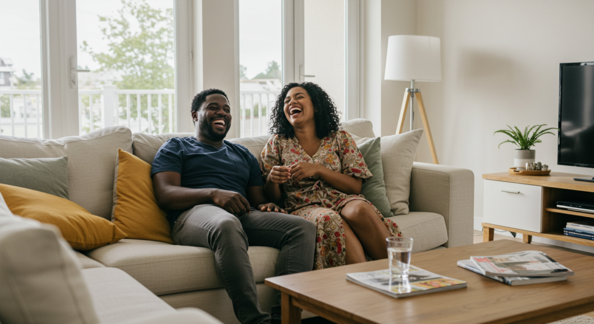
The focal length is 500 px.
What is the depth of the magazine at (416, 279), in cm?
141.1
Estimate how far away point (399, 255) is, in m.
1.391
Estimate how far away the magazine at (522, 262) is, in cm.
154.9
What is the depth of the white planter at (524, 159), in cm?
341.6
